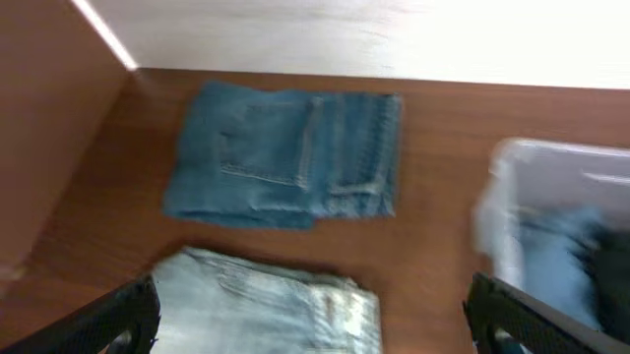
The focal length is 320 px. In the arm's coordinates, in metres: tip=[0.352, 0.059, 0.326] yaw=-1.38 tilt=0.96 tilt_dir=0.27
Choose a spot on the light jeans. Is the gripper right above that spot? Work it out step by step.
Light jeans: pixel (267, 310)
Going straight down, the gripper lands at: (346, 336)
Error right in the image: about -0.094 m
Error up in the image: about 0.028 m
Image right, in the arm's axes = (cos(yaw), sin(yaw)) = (cos(-1.38), sin(-1.38)) = (0.190, -0.982)
Image up, in the arm's axes = (-sin(yaw), cos(yaw)) = (0.982, 0.190)
Move = error right * image right + error up * image up = -0.094 * (0.190, -0.982) + 0.028 * (0.982, 0.190) = (0.010, 0.098) m
New position = tip + move = (0.352, 0.059) + (0.010, 0.098) = (0.362, 0.157) m
Length of the move = sqrt(0.010^2 + 0.098^2) = 0.099 m
Lined up (within 0.02 m)? 0.099 >= 0.02, so no
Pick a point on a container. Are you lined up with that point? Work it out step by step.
Container: pixel (551, 198)
Going straight down, the gripper lands at: (346, 336)
Error right in the image: about 0.256 m
Error up in the image: about 0.148 m
Image right, in the arm's axes = (cos(yaw), sin(yaw)) = (cos(-1.38), sin(-1.38)) = (0.190, -0.982)
Image up, in the arm's axes = (-sin(yaw), cos(yaw)) = (0.982, 0.190)
Move = error right * image right + error up * image up = 0.256 * (0.190, -0.982) + 0.148 * (0.982, 0.190) = (0.194, -0.223) m
New position = tip + move = (0.352, 0.059) + (0.194, -0.223) = (0.546, -0.164) m
Length of the move = sqrt(0.194^2 + (-0.223)^2) = 0.296 m
Lined up (within 0.02 m)? 0.296 >= 0.02, so no
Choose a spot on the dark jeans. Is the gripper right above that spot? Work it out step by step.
Dark jeans: pixel (286, 158)
Going straight down, the gripper lands at: (346, 336)
Error right in the image: about -0.076 m
Error up in the image: about 0.231 m
Image right, in the arm's axes = (cos(yaw), sin(yaw)) = (cos(-1.38), sin(-1.38)) = (0.190, -0.982)
Image up, in the arm's axes = (-sin(yaw), cos(yaw)) = (0.982, 0.190)
Move = error right * image right + error up * image up = -0.076 * (0.190, -0.982) + 0.231 * (0.982, 0.190) = (0.212, 0.119) m
New position = tip + move = (0.352, 0.059) + (0.212, 0.119) = (0.564, 0.178) m
Length of the move = sqrt(0.212^2 + 0.119^2) = 0.243 m
Lined up (within 0.02 m)? 0.243 >= 0.02, so no
